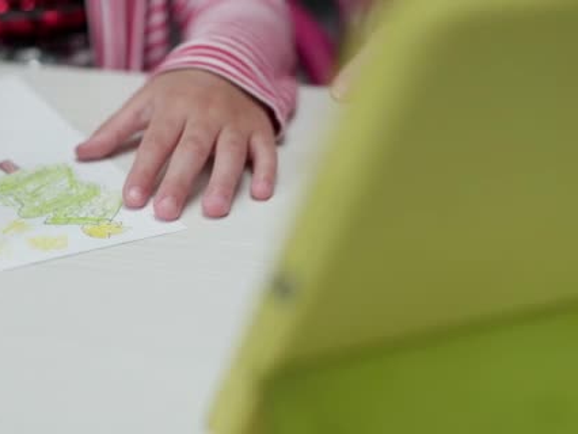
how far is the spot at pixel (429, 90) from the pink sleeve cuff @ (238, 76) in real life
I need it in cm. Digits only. 35.2
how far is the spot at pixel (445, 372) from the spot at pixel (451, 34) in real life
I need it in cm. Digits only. 13.1
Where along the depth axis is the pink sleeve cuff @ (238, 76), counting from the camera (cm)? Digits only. 70.5
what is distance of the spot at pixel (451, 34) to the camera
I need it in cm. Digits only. 35.1
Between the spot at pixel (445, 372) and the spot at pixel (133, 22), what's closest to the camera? spot at pixel (445, 372)
